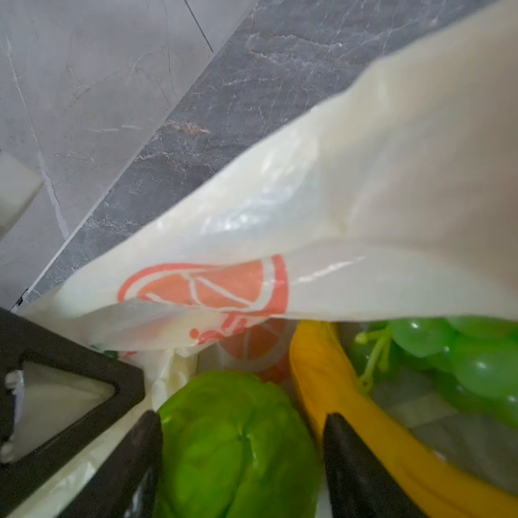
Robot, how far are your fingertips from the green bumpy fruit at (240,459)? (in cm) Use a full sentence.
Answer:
Right now, the green bumpy fruit at (240,459) is 1.2cm from the gripper tips.
